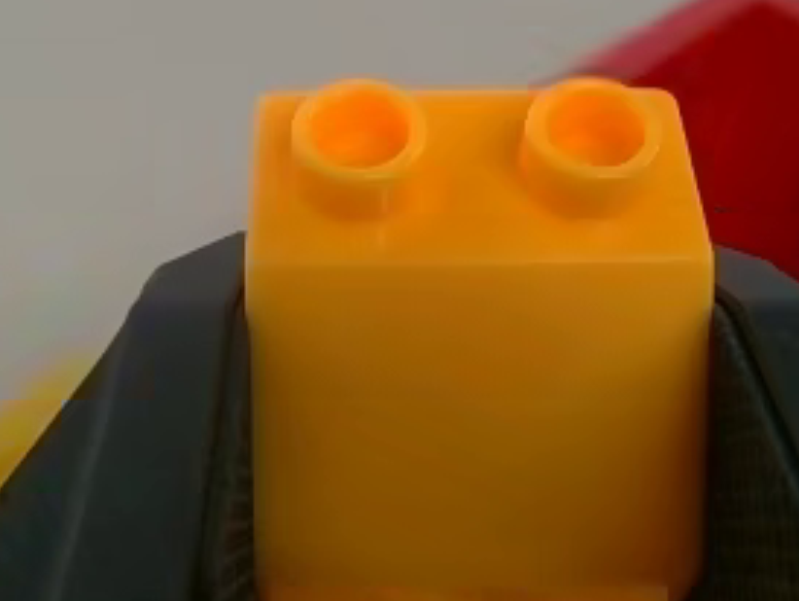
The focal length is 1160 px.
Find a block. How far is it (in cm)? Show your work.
Location: (479, 261)
Endpoints: (472, 91), (487, 589)
Size in pixels = sqrt((487 - 472)^2 + (589 - 91)^2) = 498 px
True size: about 3.5 cm
Depth = focal length * true size / size in pixels = 1160 * 3.5 / 498 = 8.2 cm
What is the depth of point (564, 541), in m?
0.079
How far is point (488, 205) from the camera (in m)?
0.080
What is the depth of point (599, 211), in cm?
7.8
